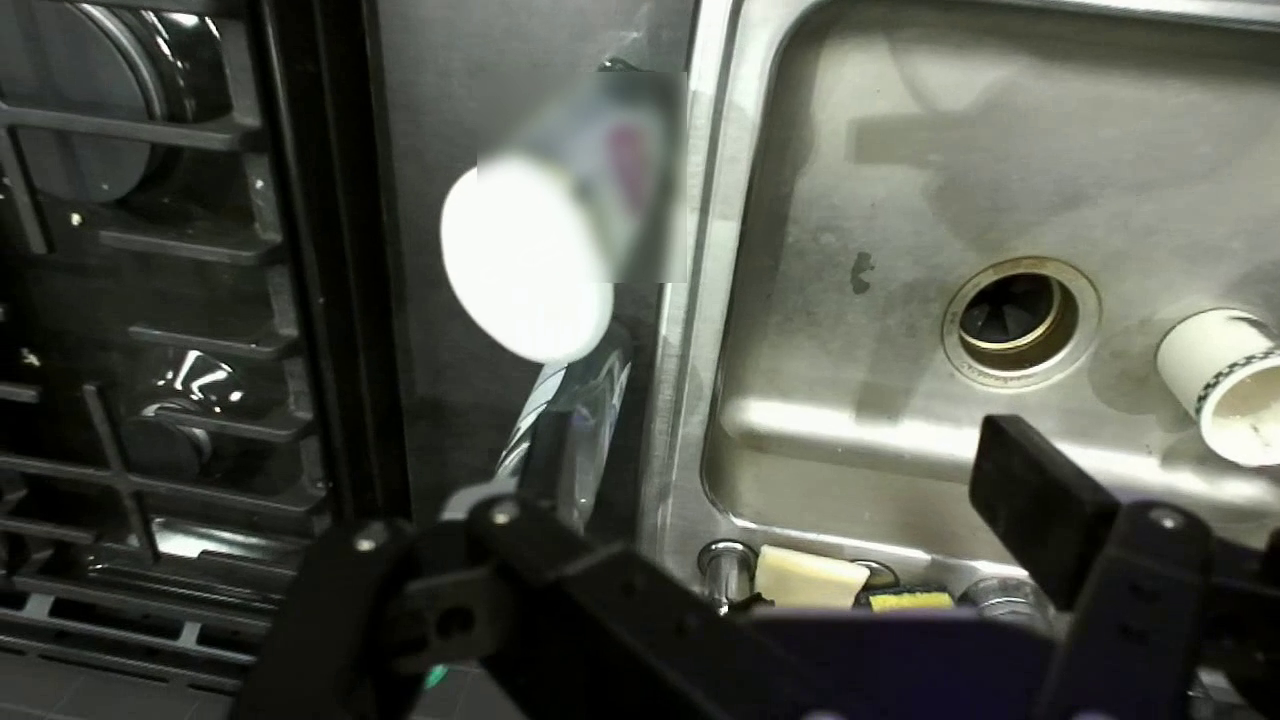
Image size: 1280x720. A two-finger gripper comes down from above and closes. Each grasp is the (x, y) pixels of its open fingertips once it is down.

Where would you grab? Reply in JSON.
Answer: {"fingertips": [[442, 162], [647, 316]]}

